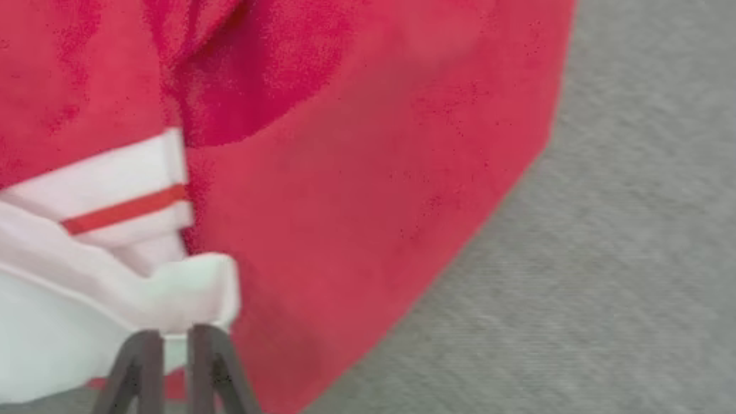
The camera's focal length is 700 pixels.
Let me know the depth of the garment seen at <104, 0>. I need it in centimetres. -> Maybe 12.9 cm.
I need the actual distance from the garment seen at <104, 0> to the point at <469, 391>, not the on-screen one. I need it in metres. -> I get 0.122 m.
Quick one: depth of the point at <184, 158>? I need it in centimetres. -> I'd estimate 13.5 cm.
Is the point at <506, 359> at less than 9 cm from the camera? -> no
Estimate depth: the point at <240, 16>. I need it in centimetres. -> Roughly 14.9 cm.
